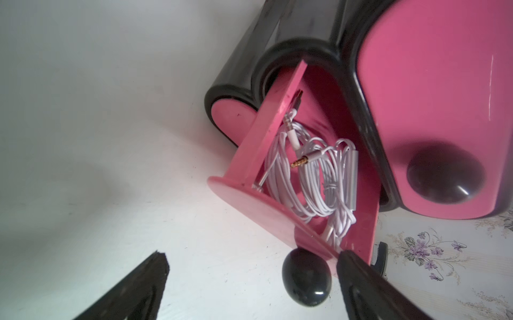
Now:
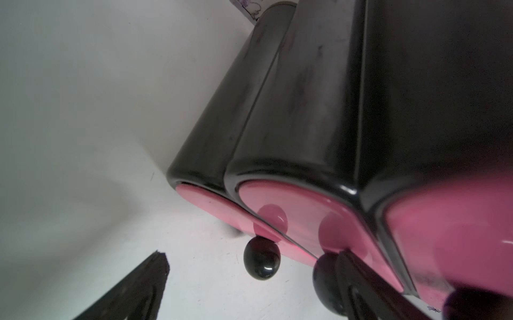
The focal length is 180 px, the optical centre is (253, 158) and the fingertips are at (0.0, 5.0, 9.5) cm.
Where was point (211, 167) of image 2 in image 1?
[243, 82]
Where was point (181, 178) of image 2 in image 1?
[218, 94]
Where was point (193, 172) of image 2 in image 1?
[228, 85]
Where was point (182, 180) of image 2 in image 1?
[219, 95]
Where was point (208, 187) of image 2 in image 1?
[240, 96]
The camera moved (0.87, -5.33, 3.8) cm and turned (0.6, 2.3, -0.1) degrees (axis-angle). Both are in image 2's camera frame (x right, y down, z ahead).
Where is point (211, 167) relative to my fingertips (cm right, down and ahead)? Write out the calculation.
Match in image 1: (243, 82)
Lens distortion: small
With the camera's turn undone = (243, 82) rotated by (-0.6, -2.3, 0.1) degrees = (236, 84)
Parallax in y = 84 - 167 = -83 px
Pixels from centre = 84 - 158 = -74 px
Depth = (focal length × move down - pixels from centre × move ahead) / parallax = (180 × (-5.33) - (-74) × 3.8) / (-83) = (-959.4 - (-281.2)) / (-83) = -678.2 / (-83) = 8.2 cm
Right of the camera = (x - centre x) × depth / focal length = (211 - 253) × 8.2 / 180 = -1.9 cm
Down from the camera = (y - centre y) × depth / focal length = (167 - 158) × 8.2 / 180 = 0.4 cm
From the fingertips = (right, down, depth) - fingertips = (-1.9, 0.4, 8.2) - (0.0, 5.0, 9.5) = (-1.9, -4.6, -1.3) cm
Would closing now pinch that exact spot? no
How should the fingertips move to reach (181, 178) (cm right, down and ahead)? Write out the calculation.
Match in image 1: (218, 94)
Lens distortion: small
With the camera's turn undone = (218, 94) rotated by (-0.6, -2.3, 0.1) degrees = (211, 96)
Parallax in y = 96 - 178 = -82 px
Pixels from centre = 96 - 158 = -62 px
Depth = (focal length × move down - pixels from centre × move ahead) / parallax = (180 × (-5.33) - (-62) × 3.8) / (-82) = (-959.4 - (-235.6)) / (-82) = -723.8 / (-82) = 8.8 cm
Right of the camera = (x - centre x) × depth / focal length = (181 - 253) × 8.8 / 180 = -3.5 cm
Down from the camera = (y - centre y) × depth / focal length = (178 - 158) × 8.8 / 180 = 1.0 cm
From the fingertips = (right, down, depth) - fingertips = (-3.5, 1.0, 8.8) - (0.0, 5.0, 9.5) = (-3.5, -4.0, -0.7) cm
Would closing now pinch that exact spot? no
